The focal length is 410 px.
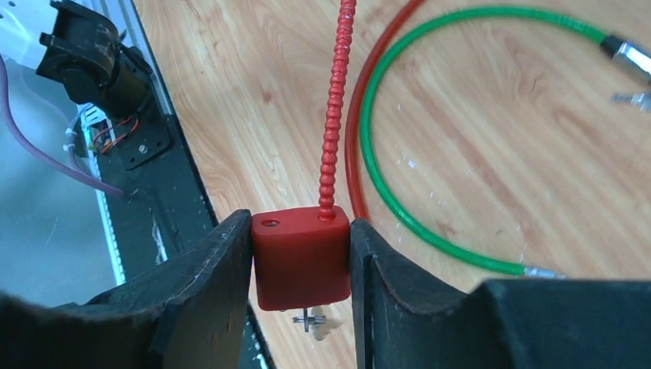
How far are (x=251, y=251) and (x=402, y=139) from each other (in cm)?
32.4

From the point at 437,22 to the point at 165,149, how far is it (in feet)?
1.18

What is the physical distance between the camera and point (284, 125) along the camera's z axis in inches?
18.78

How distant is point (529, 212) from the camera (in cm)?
37.4

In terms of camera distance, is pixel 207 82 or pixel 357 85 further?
pixel 207 82

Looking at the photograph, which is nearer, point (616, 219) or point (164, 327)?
point (164, 327)

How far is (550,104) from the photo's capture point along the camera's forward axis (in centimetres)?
40.5

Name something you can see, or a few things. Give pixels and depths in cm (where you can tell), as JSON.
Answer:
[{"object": "red padlock", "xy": [300, 260], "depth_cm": 13.4}, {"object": "key", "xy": [310, 320]}]

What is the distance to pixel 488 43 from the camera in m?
0.45

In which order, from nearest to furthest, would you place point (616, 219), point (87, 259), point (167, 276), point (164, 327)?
point (164, 327) < point (167, 276) < point (616, 219) < point (87, 259)

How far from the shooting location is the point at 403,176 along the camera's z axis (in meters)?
0.42

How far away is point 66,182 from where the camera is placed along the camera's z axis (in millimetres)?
534

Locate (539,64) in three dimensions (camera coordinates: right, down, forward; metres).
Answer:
(0.223, -0.125, 0.423)

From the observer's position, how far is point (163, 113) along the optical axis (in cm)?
52.9

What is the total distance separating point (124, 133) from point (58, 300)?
21.4cm

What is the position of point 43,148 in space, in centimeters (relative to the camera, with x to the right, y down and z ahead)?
(-40.2, -5.1, 56.7)

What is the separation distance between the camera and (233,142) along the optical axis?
1.597 ft

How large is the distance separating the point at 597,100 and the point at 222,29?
1.508ft
